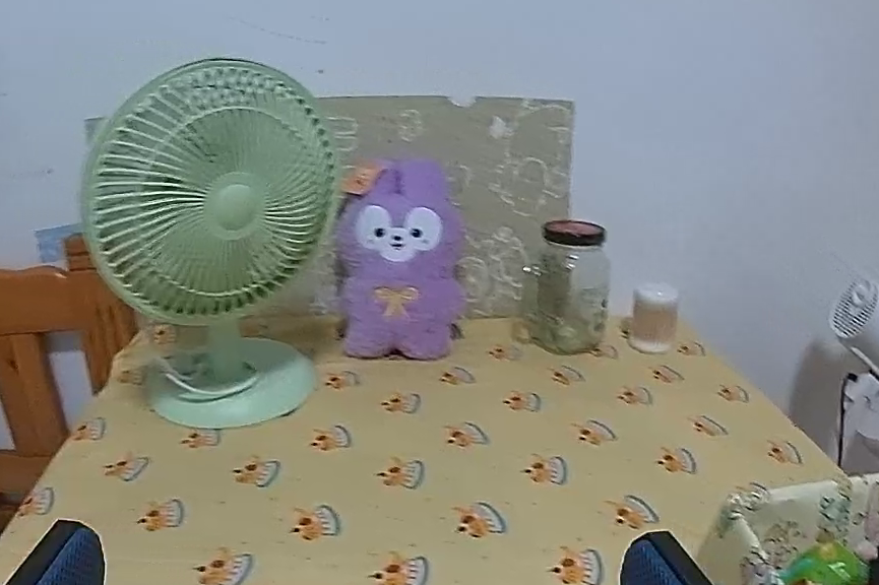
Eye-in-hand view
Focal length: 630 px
pixel of the small cotton-swab tub:
x=654, y=317
sensor-to-green desk fan distance:
0.46 m
the yellow tablecloth at x=353, y=503 depth:
0.46 m
pixel of the purple plush rabbit:
x=400, y=274
